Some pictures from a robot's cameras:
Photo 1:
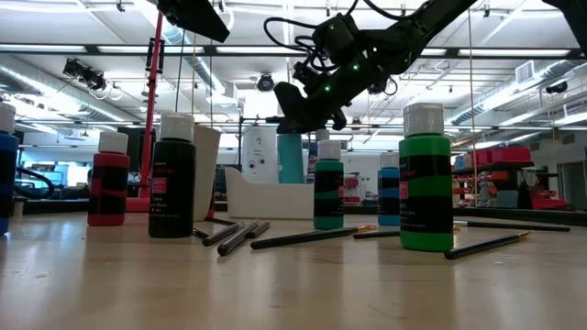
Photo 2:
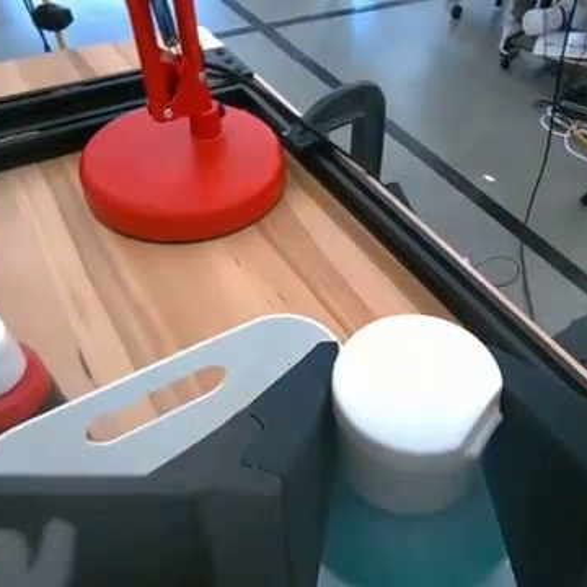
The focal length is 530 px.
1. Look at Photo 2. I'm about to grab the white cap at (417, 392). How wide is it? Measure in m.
0.026m
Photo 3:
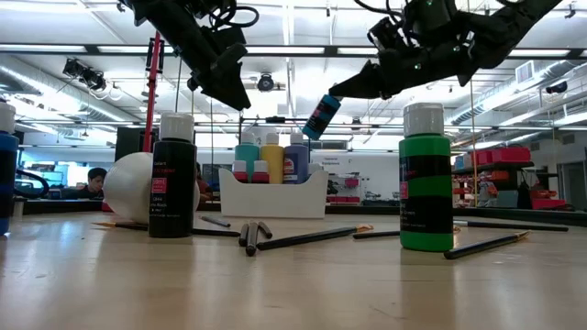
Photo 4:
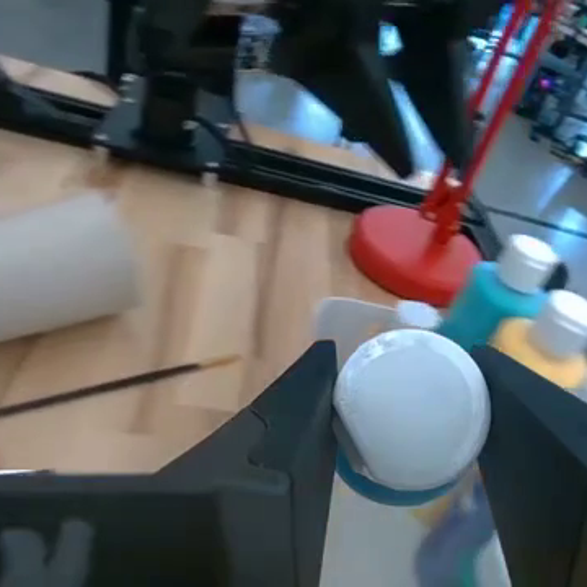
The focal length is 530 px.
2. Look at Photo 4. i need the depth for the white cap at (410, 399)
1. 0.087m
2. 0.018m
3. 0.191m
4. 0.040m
1
